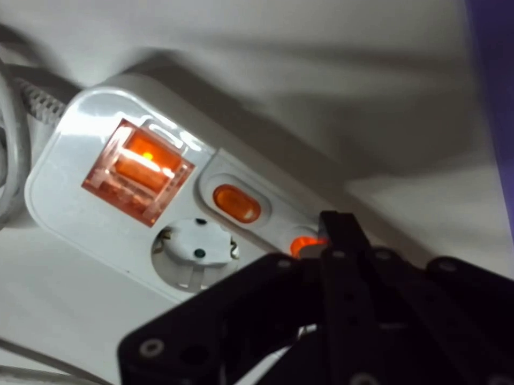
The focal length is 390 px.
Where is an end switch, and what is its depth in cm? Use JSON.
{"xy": [237, 203], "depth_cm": 16.7}
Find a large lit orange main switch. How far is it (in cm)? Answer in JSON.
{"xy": [137, 171], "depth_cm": 15.9}
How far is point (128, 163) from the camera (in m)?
0.157
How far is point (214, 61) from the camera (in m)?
0.180
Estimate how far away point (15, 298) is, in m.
0.230
